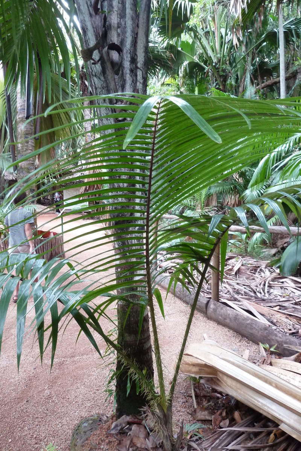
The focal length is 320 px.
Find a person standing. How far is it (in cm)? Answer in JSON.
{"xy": [19, 232], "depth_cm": 505.1}
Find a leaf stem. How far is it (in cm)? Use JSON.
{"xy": [147, 273], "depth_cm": 205.7}
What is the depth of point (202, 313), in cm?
459.4
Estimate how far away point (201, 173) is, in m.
1.87
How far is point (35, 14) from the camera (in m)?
2.75
